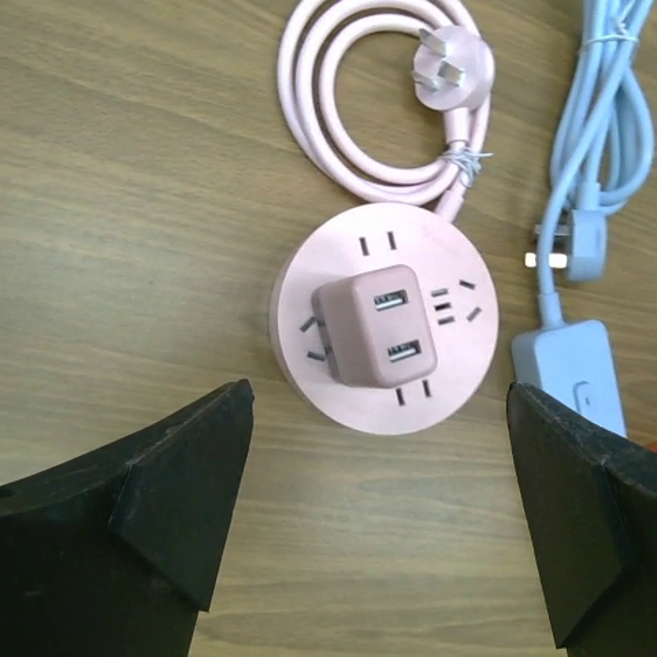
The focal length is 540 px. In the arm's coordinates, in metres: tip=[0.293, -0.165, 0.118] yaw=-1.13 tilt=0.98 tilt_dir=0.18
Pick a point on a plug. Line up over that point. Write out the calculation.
Plug: pixel (453, 62)
Going straight down, the gripper lands at: (321, 384)
Error right in the image ≈ 0.057 m
Error up in the image ≈ 0.142 m
Image right, in the arm's axes = (cos(yaw), sin(yaw)) = (cos(-1.13), sin(-1.13)) = (0.427, -0.904)
Image up, in the arm's axes = (-sin(yaw), cos(yaw)) = (0.904, 0.427)
Move = error right × image right + error up × image up = 0.057 × (0.427, -0.904) + 0.142 × (0.904, 0.427) = (0.153, 0.009) m
Target = tip + move = (0.293, -0.165) + (0.153, 0.009) = (0.446, -0.156) m
Distance to move = √(0.153² + 0.009²) = 0.153 m
Lined up to begin with (within 0.02 m)? 0.153 ≥ 0.02, so no
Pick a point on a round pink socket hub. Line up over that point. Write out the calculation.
Round pink socket hub: pixel (377, 236)
Going straight down, the gripper lands at: (321, 384)
Error right in the image ≈ 0.023 m
Error up in the image ≈ 0.062 m
Image right, in the arm's axes = (cos(yaw), sin(yaw)) = (cos(-1.13), sin(-1.13)) = (0.427, -0.904)
Image up, in the arm's axes = (-sin(yaw), cos(yaw)) = (0.904, 0.427)
Move = error right × image right + error up × image up = 0.023 × (0.427, -0.904) + 0.062 × (0.904, 0.427) = (0.066, 0.006) m
Target = tip + move = (0.293, -0.165) + (0.066, 0.006) = (0.359, -0.159) m
Distance to move = √(0.066² + 0.006²) = 0.066 m
Lined up to begin with (within 0.02 m)? 0.066 ≥ 0.02, so no
